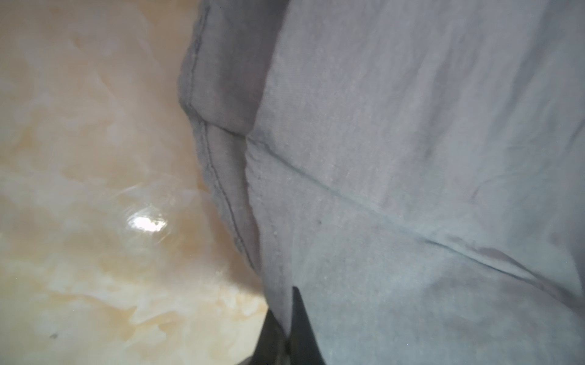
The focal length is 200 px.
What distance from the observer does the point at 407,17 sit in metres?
0.10

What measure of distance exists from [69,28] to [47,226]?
8.3cm

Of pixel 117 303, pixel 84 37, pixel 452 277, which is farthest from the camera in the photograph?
pixel 452 277

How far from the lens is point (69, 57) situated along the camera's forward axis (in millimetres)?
86

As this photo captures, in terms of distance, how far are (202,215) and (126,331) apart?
74mm

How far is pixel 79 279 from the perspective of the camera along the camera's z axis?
0.10 metres

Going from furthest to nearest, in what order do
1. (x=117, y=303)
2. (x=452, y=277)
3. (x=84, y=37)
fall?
(x=452, y=277) → (x=117, y=303) → (x=84, y=37)

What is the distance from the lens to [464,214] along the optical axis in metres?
0.14

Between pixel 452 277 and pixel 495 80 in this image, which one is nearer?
pixel 495 80

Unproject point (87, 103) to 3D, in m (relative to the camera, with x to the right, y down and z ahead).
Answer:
(-0.087, -0.033, 0.091)

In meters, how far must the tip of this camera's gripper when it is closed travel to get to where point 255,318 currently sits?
0.06

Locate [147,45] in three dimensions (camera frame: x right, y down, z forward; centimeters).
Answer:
(-6.2, -5.8, 9.3)

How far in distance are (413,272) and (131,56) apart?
19.7 centimetres

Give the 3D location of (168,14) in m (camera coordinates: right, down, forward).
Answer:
(-0.052, -0.072, 0.093)

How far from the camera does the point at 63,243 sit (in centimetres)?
9.8

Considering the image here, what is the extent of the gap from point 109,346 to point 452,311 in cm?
22.7

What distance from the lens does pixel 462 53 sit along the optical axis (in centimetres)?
11.7

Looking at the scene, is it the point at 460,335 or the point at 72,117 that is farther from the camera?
the point at 460,335

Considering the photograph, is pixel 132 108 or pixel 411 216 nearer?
pixel 132 108

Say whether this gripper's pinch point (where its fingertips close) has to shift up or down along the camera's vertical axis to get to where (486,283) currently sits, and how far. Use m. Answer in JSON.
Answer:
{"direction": "down", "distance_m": 0.026}

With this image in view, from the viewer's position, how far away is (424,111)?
0.12m

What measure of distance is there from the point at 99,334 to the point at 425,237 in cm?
20.0

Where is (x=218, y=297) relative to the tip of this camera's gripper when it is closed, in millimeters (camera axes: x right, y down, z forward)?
(-39, 15, 31)

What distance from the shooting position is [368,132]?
0.11m

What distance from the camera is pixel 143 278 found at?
0.11 meters

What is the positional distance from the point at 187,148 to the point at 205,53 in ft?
0.14

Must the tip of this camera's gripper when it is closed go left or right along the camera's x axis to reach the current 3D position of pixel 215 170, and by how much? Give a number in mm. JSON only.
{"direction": "left", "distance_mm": 36}
